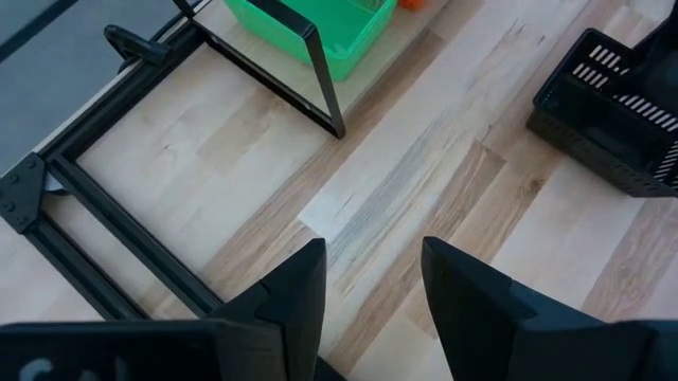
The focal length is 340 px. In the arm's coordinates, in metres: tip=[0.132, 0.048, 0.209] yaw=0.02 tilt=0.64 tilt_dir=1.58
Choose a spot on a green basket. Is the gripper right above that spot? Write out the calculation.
Green basket: pixel (350, 21)
Where the gripper would land: (352, 283)
Gap right in the image ≈ -0.002 m
Gap up in the image ≈ 0.274 m
Image right, in the arm's axes = (cos(yaw), sin(yaw)) = (cos(0.02), sin(0.02)) = (1.000, 0.020)
Image up, in the arm's axes = (-sin(yaw), cos(yaw)) = (-0.020, 1.000)
Move = gap right × image right + gap up × image up = -0.002 × (1.000, 0.020) + 0.274 × (-0.020, 1.000) = (-0.007, 0.274) m
New position = tip + move = (0.132, 0.048) + (-0.007, 0.274) = (0.125, 0.322) m
Distance to move = √((-0.007)² + 0.274²) = 0.274 m
Lined up (within 0.02 m)? 0.274 ≥ 0.02, so no
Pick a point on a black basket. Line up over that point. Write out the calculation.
Black basket: pixel (612, 128)
Where the gripper would land: (352, 283)
Gap right in the image ≈ 0.281 m
Gap up in the image ≈ 0.159 m
Image right, in the arm's axes = (cos(yaw), sin(yaw)) = (cos(0.02), sin(0.02)) = (1.000, 0.020)
Image up, in the arm's axes = (-sin(yaw), cos(yaw)) = (-0.020, 1.000)
Move = gap right × image right + gap up × image up = 0.281 × (1.000, 0.020) + 0.159 × (-0.020, 1.000) = (0.278, 0.165) m
New position = tip + move = (0.132, 0.048) + (0.278, 0.165) = (0.410, 0.213) m
Distance to move = √(0.278² + 0.165²) = 0.323 m
Lined up already (within 0.02 m)? 0.323 ≥ 0.02, so no
